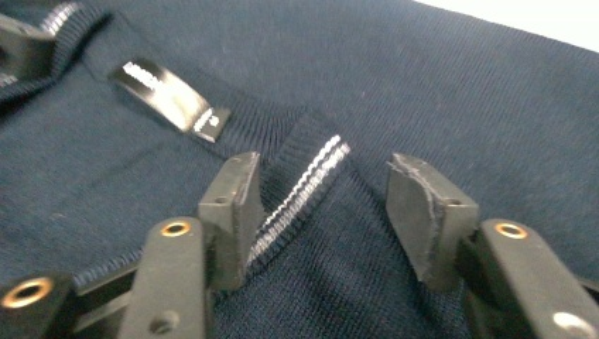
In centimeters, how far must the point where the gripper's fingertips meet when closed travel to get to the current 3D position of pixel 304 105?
4.0

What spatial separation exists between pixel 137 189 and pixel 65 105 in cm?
7.1

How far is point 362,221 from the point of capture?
3.68 inches

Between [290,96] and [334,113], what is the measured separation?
0.022 m

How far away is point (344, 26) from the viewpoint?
0.153 metres

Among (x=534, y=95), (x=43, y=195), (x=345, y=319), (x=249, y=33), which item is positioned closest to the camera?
(x=345, y=319)

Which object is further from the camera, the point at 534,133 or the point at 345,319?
the point at 534,133

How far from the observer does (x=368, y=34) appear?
5.89 inches

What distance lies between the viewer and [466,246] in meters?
0.067

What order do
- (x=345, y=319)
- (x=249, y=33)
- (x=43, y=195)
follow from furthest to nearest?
(x=249, y=33) → (x=43, y=195) → (x=345, y=319)

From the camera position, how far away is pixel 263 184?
0.099m

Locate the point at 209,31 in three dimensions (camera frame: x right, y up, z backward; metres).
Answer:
(-0.047, 0.072, -0.161)

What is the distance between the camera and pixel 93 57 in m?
0.159

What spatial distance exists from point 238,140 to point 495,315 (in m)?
0.088

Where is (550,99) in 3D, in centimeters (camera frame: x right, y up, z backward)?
(10.4, 2.9, -12.7)

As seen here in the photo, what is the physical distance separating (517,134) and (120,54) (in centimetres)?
18.8

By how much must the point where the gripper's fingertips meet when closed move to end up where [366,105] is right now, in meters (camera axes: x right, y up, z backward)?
(0.021, 0.035, -0.024)

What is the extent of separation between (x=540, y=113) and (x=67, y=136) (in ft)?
0.630

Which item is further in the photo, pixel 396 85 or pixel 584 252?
pixel 396 85

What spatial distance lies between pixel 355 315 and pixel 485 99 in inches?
4.16

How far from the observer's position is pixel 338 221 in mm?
93

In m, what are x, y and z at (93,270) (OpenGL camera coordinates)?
(-0.061, -0.030, -0.091)

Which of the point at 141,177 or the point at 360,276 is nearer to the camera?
the point at 360,276

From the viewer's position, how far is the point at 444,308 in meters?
0.082

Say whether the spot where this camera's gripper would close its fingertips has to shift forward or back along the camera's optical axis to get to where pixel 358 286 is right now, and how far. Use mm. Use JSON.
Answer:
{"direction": "back", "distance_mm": 27}

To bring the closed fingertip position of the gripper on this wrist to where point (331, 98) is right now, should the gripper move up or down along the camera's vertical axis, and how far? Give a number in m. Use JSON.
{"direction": "up", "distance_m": 0.039}

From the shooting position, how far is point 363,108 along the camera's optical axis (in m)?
0.135
